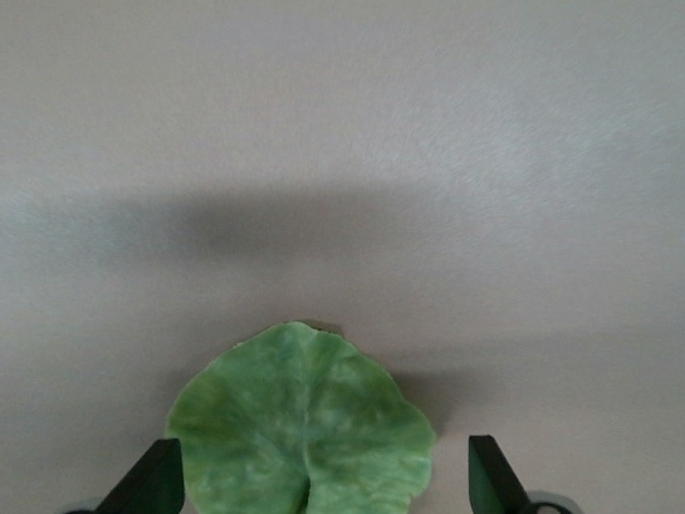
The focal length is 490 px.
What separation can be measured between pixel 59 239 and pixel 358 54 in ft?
0.50

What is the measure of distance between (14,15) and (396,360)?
0.21 m

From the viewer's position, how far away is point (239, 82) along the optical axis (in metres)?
0.20

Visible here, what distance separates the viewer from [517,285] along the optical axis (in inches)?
8.08

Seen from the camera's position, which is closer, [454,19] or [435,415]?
[454,19]

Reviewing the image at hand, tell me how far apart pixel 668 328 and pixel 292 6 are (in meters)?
0.21

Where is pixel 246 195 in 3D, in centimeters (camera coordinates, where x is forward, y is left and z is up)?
(20.8, 4.0, 2.6)

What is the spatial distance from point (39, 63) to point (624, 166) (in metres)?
0.25

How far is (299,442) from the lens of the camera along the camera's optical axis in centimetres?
21.7

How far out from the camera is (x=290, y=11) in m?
0.20

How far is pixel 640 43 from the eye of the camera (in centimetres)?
19.1

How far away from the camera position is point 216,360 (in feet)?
0.71

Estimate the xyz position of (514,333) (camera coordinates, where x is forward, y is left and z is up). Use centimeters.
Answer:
(20.8, -7.5, -3.3)

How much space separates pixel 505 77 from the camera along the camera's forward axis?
0.20 meters

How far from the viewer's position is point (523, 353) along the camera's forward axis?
0.21 m

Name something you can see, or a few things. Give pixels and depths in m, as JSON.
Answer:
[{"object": "lettuce", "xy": [299, 454], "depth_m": 0.218}]
